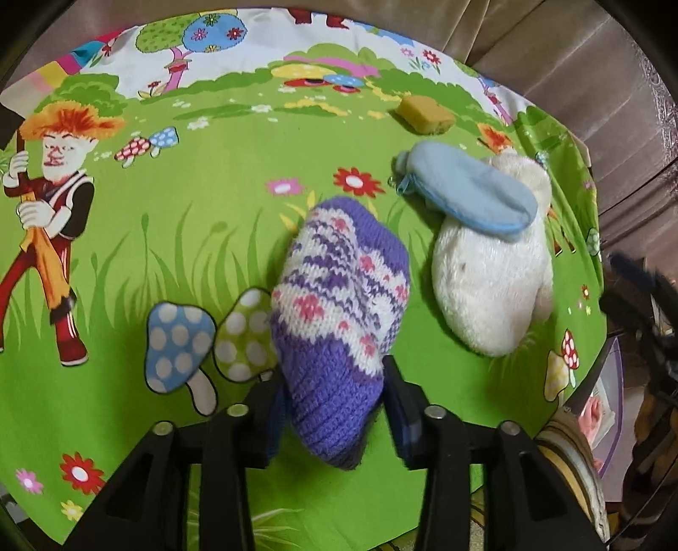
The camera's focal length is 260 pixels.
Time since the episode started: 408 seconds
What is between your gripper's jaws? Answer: A purple and white knitted item
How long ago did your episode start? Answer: The episode started 408 seconds ago.
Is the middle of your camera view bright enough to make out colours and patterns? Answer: Yes, the middle of the view is lit well enough to show colours and patterns clearly.
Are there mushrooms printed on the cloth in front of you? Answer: Yes, there are.
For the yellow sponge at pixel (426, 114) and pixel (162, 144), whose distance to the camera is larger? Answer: the yellow sponge at pixel (426, 114)
